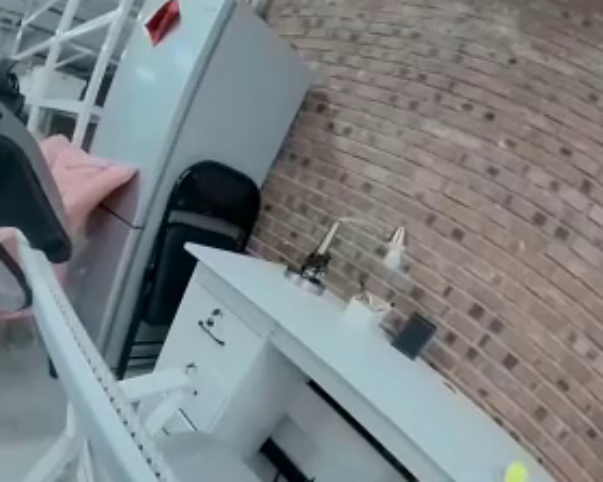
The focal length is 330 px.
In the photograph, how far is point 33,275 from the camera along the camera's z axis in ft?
0.476

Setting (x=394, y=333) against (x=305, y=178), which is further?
(x=305, y=178)

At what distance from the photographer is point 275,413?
1119 millimetres

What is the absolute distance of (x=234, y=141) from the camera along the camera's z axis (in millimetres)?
1251

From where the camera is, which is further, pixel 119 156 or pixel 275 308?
pixel 119 156

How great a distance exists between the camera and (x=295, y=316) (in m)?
0.789

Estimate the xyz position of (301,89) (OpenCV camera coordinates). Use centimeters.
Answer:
(2.1, -62.6, 142.4)

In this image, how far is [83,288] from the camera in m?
1.142

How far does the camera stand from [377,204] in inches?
51.30

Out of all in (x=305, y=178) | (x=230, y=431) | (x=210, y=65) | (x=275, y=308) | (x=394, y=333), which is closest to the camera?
(x=275, y=308)

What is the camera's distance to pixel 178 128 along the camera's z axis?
103.3 cm

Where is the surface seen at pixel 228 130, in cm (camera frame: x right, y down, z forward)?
(-24.5, -40.3, 120.3)

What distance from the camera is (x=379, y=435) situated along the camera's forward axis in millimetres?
577

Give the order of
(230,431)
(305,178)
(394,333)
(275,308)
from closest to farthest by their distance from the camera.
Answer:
(275,308)
(230,431)
(394,333)
(305,178)

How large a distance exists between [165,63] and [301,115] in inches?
25.39

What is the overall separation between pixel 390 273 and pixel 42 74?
7.753ft

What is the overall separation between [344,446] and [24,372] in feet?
4.176

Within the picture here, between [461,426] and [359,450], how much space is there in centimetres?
42.4

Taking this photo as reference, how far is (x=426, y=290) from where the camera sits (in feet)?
3.780

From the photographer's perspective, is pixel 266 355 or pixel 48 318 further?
pixel 266 355

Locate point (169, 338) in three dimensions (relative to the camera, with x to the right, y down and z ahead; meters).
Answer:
(-0.409, 0.294, 0.940)

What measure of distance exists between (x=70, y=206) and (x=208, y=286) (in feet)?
1.689

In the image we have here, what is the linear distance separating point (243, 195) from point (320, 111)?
51.6cm
